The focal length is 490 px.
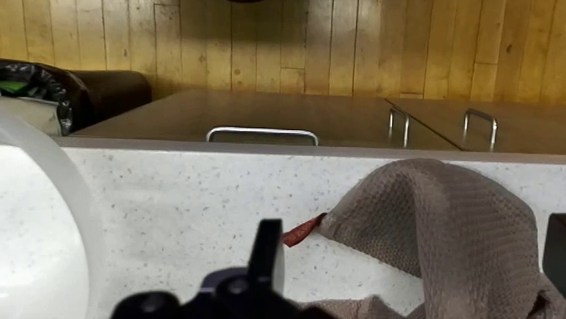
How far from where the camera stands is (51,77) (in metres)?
0.70

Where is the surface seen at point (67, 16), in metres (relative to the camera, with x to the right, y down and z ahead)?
(-0.497, -0.330, 1.189)

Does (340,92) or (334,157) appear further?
(340,92)

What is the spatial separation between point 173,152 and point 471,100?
1.04 metres

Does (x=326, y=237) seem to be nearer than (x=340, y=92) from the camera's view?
Yes

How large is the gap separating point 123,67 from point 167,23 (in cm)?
15.0

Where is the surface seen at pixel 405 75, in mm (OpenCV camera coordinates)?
(304, -209, 1196)

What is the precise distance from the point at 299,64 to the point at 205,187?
0.89m

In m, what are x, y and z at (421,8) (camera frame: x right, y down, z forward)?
(0.334, -0.362, 1.160)

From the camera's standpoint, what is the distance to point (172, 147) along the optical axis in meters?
0.35

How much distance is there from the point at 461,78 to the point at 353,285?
3.189 feet

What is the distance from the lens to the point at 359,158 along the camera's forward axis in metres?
0.34

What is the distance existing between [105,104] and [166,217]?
55.9cm

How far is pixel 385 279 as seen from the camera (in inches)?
14.13

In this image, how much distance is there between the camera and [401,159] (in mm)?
339

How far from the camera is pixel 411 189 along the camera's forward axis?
0.31 metres

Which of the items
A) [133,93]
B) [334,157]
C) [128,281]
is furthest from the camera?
[133,93]

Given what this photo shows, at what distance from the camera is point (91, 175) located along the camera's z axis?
34.7cm

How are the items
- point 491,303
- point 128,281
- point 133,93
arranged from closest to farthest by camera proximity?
point 491,303, point 128,281, point 133,93

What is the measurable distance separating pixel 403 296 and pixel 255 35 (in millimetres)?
927

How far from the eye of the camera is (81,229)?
260mm

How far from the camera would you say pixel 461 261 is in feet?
0.87
